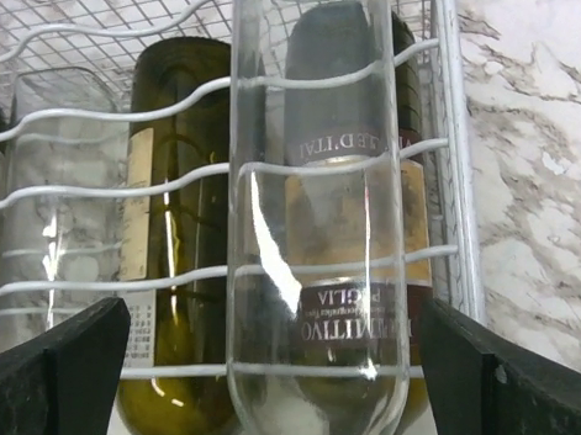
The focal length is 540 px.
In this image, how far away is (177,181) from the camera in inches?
9.84

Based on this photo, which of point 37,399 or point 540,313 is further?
point 540,313

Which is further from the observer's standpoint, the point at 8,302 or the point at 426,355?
the point at 8,302

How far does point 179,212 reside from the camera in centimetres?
25.8

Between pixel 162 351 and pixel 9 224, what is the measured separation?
187 mm

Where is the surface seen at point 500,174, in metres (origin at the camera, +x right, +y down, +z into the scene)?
(0.122, -0.025, 0.311)

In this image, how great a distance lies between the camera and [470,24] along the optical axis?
13.48 inches

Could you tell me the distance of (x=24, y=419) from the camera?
9.1cm

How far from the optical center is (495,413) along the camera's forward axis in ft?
0.304

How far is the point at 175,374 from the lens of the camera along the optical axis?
21.6cm

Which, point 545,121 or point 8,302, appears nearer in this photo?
point 545,121

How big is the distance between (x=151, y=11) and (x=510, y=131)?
0.888 ft

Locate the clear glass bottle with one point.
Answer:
[318, 227]

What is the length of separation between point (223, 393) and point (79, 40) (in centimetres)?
30.4

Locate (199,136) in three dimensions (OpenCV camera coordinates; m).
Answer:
(-0.045, -0.040, 0.268)

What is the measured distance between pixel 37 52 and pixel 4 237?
157mm

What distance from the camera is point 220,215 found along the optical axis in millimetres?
262

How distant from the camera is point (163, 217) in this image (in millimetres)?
259
